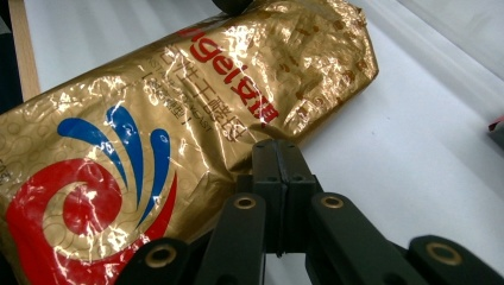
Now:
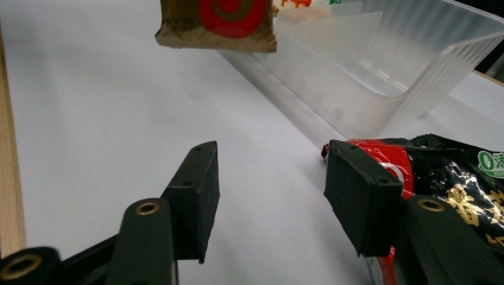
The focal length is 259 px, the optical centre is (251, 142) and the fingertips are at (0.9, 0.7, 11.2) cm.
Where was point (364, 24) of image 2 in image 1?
out of view
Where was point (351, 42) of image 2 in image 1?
out of view
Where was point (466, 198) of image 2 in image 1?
out of view
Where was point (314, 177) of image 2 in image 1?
[470, 157]
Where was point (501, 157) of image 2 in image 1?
out of view
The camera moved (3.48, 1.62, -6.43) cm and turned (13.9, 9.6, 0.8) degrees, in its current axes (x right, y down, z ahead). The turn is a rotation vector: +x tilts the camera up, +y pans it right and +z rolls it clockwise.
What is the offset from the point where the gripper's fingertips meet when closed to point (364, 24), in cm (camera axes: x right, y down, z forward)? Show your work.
Match in image 1: out of view, so can't triangulate
Depth ≈ 28.0 cm
Right of the camera ≈ 12.3 cm
Down from the camera ≈ -12.9 cm
From the fingertips = (right, down, depth) - fingertips = (12.3, -12.9, 28.0) - (0.9, 0.7, 11.2) = (11.4, -13.6, 16.8) cm
Between the fingers? no
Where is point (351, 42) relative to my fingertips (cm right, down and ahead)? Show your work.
Match in image 1: out of view, so can't triangulate
Depth ≈ 28.9 cm
Right of the camera = (x - centre x) × depth / focal length = (351 - 251) × 28.9 / 259 = 11.2 cm
Down from the camera = (y - centre y) × depth / focal length = (42 - 142) × 28.9 / 259 = -11.2 cm
From the fingertips = (right, down, depth) - fingertips = (11.2, -11.2, 28.9) - (0.9, 0.7, 11.2) = (10.3, -11.9, 17.7) cm
Between the fingers? no
